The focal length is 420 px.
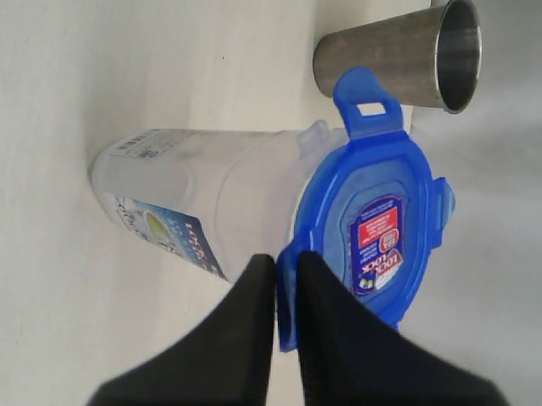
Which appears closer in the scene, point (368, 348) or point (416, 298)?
point (368, 348)

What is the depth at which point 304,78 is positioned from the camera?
0.402m

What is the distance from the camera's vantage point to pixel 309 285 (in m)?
0.095

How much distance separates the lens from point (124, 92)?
27.3 centimetres

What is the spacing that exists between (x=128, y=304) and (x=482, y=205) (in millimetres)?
418

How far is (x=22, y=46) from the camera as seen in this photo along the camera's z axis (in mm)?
228

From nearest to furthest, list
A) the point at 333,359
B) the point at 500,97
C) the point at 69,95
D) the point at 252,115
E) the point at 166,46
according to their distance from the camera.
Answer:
the point at 333,359
the point at 69,95
the point at 166,46
the point at 252,115
the point at 500,97

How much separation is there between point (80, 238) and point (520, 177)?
18.02 inches

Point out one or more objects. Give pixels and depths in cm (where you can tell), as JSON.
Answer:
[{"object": "blue lid", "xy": [373, 229], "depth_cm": 16.1}, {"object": "clear container", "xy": [212, 185]}]

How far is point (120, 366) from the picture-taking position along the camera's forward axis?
29.5cm

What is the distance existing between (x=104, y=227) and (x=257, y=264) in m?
0.198

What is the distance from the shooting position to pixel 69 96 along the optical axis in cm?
24.9

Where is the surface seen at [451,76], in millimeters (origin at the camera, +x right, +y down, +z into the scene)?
(162, -99, 377)

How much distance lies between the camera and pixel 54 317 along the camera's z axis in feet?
0.845

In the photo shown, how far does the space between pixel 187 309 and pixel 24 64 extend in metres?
0.205

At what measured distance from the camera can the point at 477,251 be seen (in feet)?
1.675

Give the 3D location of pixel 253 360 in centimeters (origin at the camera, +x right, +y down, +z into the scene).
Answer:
(-0.3, 2.6, 6.3)

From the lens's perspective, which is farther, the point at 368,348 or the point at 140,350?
the point at 140,350
